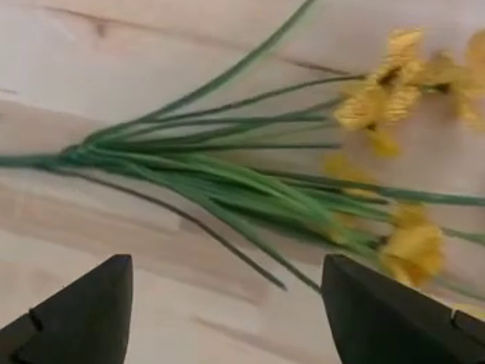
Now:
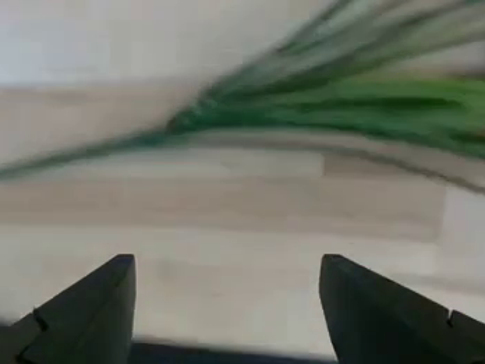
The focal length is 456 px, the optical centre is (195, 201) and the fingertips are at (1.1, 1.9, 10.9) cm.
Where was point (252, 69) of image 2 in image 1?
[130, 126]
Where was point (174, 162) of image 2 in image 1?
[62, 188]
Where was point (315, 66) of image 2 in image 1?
[176, 136]
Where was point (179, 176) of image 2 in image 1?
[63, 200]
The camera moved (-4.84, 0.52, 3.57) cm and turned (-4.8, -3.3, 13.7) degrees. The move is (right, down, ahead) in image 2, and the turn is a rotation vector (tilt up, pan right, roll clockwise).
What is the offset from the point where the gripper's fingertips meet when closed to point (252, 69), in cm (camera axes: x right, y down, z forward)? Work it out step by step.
Match in image 1: (130, 126)
Lens distortion: small
With the camera's turn undone = (130, 126) rotated by (4.8, 3.3, -13.7) degrees = (135, 102)
Shift in x = 135 − 252 = -117 px
Pixels from centre = 135 − 195 = -60 px
Depth = (focal length × move right − pixels from centre × move ahead) ÷ shift = (456 × (-4.84) − (-60) × 3.57) ÷ (-117) = (-2207.04 − (-214.2)) ÷ (-117) = -1992.84 ÷ (-117) = 17.0 cm
Right of the camera = (x − centre x) × depth ÷ focal length = (252 − 195) × 17.0 ÷ 456 = 2.1 cm
Down from the camera = (y − centre y) × depth ÷ focal length = (69 − 201) × 17.0 ÷ 456 = -4.9 cm
Offset = (right, down, depth) − fingertips = (2.1, -4.9, 17.0) − (1.1, 1.9, 10.9) = (1.0, -6.8, 6.1) cm
Is that point where the fingertips would close? no
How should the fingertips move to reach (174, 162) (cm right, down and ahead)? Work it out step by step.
Match in image 1: (62, 188)
Lens distortion: small
With the camera's turn undone = (62, 188) rotated by (4.8, 3.3, -13.7) degrees = (86, 179)
Shift in x = 86 − 174 = -88 px
Pixels from centre = 86 − 195 = -109 px
Depth = (focal length × move right − pixels from centre × move ahead) ÷ shift = (456 × (-4.84) − (-109) × 3.57) ÷ (-88) = (-2207.04 − (-389.13)) ÷ (-88) = -1817.91 ÷ (-88) = 20.7 cm
Right of the camera = (x − centre x) × depth ÷ focal length = (174 − 195) × 20.7 ÷ 456 = -1.0 cm
Down from the camera = (y − centre y) × depth ÷ focal length = (162 − 201) × 20.7 ÷ 456 = -1.8 cm
Offset = (right, down, depth) − fingertips = (-1.0, -1.8, 20.7) − (1.1, 1.9, 10.9) = (-2.1, -3.7, 9.8) cm
Is that point where the fingertips would close? no
